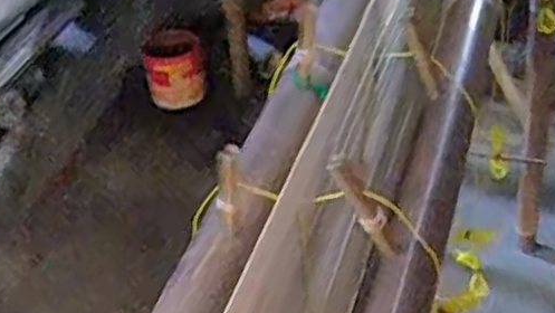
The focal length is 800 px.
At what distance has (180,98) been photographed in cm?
196.1

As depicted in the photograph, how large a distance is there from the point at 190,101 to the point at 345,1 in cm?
117.1

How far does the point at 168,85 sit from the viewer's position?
1.926 m

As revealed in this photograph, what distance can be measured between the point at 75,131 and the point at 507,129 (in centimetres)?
93.2

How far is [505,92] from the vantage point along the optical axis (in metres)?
1.421

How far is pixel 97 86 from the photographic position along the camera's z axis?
1.819 m

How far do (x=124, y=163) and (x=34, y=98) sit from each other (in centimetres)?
26.6

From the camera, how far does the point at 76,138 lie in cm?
180.7

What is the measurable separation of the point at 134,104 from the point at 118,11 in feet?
0.765

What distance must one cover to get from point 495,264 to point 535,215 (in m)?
0.174

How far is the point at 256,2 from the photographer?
2.046 meters

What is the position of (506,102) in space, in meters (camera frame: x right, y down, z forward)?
(0.423, -0.101, 1.445)

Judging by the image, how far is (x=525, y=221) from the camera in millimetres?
1612

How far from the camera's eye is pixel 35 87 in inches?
67.56

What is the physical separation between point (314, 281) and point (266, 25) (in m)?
1.553

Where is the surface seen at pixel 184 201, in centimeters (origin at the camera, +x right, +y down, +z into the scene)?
(-22.8, 11.4, 201.3)

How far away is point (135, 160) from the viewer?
1.956 m

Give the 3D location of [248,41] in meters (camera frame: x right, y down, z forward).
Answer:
(-0.073, -0.299, 2.130)
